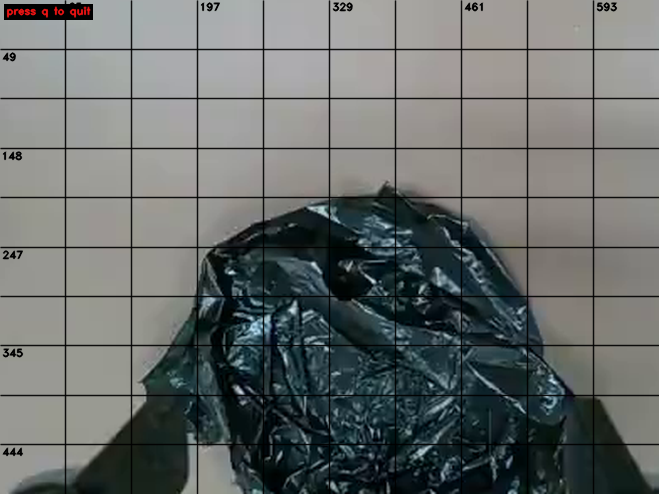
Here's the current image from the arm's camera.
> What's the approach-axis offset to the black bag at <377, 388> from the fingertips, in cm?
~40.8 centimeters.
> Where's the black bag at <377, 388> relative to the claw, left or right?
Left.
